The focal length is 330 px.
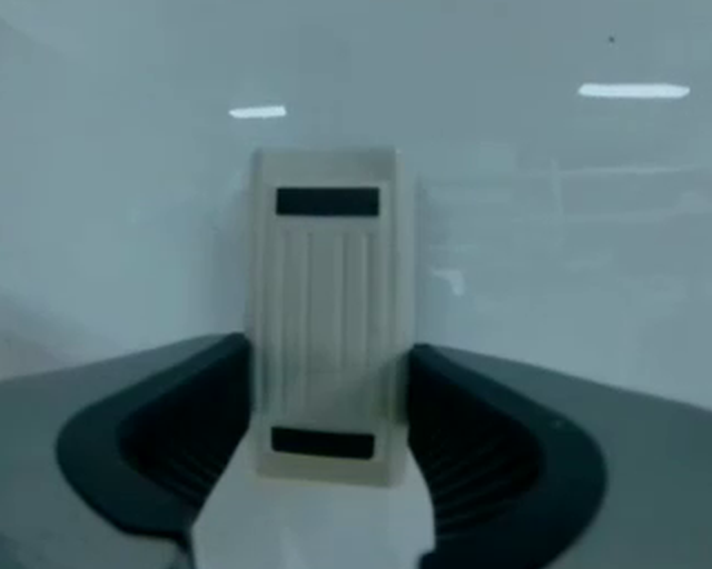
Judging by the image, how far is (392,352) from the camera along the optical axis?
9.9 cm

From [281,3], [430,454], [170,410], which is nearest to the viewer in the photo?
[170,410]

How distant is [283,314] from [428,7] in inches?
6.50

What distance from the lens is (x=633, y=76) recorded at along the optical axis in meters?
0.135

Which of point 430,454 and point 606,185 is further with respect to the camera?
point 606,185

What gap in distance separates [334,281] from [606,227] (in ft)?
0.473

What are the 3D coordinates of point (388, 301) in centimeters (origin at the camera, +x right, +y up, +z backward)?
(0.9, -0.5, -9.6)

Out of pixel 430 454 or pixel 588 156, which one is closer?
pixel 430 454

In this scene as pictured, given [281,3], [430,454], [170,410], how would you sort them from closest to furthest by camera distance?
[170,410]
[430,454]
[281,3]

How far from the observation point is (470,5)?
0.432 ft

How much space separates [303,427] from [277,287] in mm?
44

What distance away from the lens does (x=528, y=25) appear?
132mm

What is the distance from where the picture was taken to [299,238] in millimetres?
96

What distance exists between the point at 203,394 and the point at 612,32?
251 millimetres

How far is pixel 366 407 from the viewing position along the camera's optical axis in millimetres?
105

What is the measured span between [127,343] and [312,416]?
0.133m

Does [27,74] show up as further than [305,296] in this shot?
Yes

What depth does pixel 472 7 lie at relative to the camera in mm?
132

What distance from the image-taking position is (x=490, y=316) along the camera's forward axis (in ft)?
0.536

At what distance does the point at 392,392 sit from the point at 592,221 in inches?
5.12

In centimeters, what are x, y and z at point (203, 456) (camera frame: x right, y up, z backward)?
(-3.7, -4.7, -8.4)

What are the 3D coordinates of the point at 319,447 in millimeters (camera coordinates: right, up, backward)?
(-10, -50, -105)

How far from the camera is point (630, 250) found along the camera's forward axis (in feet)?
0.500
